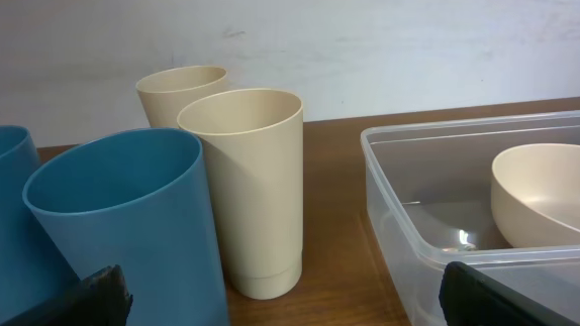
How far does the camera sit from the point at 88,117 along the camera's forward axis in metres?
0.611

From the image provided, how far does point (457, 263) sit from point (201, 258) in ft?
0.496

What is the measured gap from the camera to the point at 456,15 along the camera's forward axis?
576 millimetres

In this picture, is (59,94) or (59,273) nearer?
(59,273)

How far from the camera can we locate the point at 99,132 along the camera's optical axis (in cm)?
62.6

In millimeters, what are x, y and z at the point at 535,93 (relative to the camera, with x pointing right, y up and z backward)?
(490, 139, -652)

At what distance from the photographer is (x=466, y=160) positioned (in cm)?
36.5

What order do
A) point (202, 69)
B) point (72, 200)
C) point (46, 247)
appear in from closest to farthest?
point (72, 200)
point (46, 247)
point (202, 69)

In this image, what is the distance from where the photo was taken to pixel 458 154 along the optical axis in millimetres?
361

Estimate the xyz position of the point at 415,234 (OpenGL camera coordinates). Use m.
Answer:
(0.084, -0.048, -0.218)

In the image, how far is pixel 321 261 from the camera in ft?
1.067

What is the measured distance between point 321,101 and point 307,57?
8.9 centimetres

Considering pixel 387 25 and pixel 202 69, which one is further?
pixel 387 25

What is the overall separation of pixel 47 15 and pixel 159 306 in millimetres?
568

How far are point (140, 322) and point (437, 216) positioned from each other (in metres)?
0.313

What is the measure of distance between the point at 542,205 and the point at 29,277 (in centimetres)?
49.1

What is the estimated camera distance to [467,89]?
2.102 ft

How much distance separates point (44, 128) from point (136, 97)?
191 millimetres

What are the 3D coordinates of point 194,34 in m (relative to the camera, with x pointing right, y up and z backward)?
(-0.164, 0.220, -0.562)

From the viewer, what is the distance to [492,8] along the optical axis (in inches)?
22.62

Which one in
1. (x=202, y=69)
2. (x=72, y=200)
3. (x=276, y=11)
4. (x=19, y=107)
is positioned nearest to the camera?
(x=72, y=200)

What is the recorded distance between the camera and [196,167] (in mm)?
183

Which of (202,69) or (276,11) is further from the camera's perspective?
(276,11)
